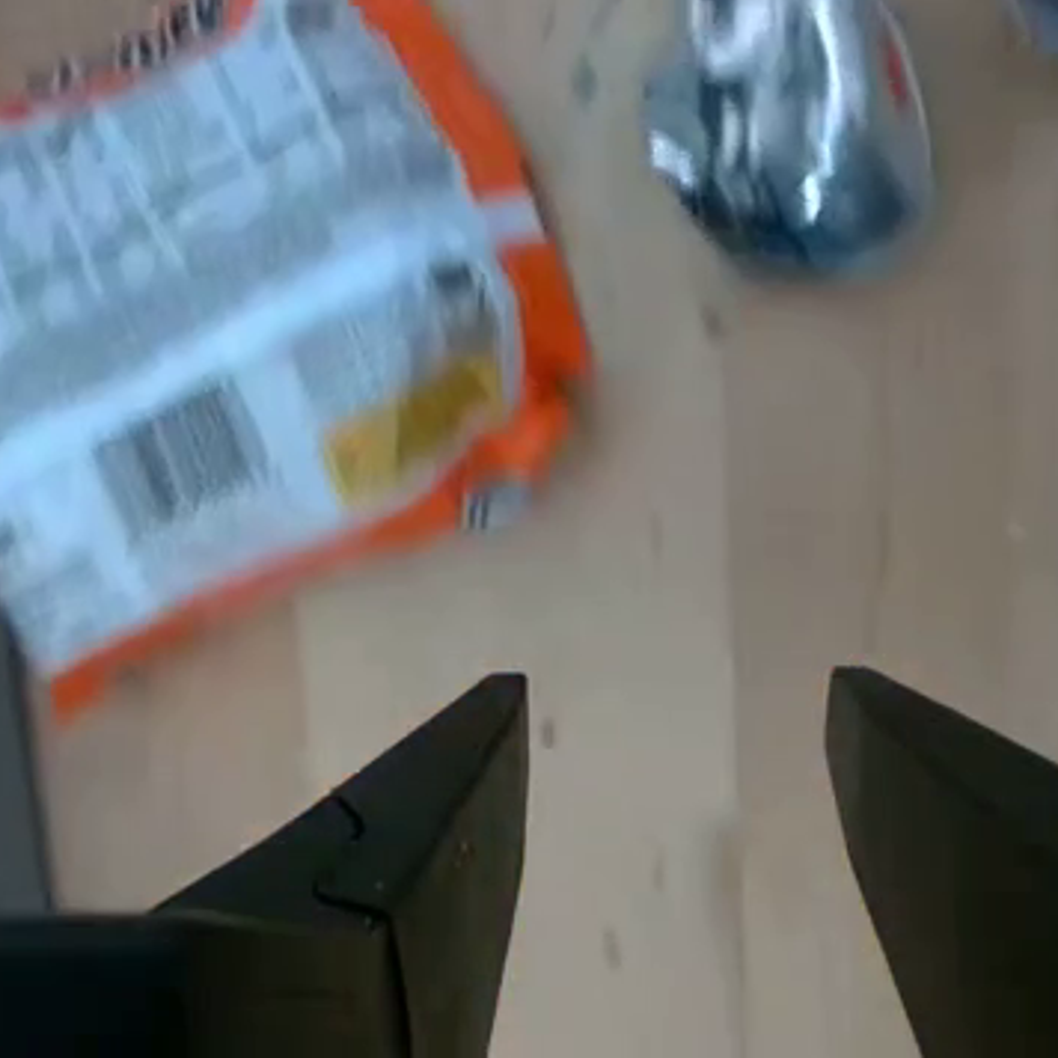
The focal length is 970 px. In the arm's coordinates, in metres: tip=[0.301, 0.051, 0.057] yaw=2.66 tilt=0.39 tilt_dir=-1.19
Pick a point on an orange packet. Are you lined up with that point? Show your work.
Orange packet: pixel (218, 328)
Where the gripper would land: (752, 604)
Offset right in the picture ≈ -0.090 m
Offset up in the picture ≈ 0.049 m
Picture right, in the arm's axes = (cos(yaw), sin(yaw)) = (cos(2.66), sin(2.66)) = (-0.886, 0.463)
Picture up, in the arm's axes = (-sin(yaw), cos(yaw)) = (-0.463, -0.886)
Move = offset right · picture right + offset up · picture up = -0.090 · (-0.886, 0.463) + 0.049 · (-0.463, -0.886) = (0.057, -0.085) m
New position = tip + move = (0.301, 0.051) + (0.057, -0.085) = (0.358, -0.034) m
Distance to move = √(0.057² + (-0.085)²) = 0.102 m
Lined up (within 0.02 m)? 0.102 ≥ 0.02, so no
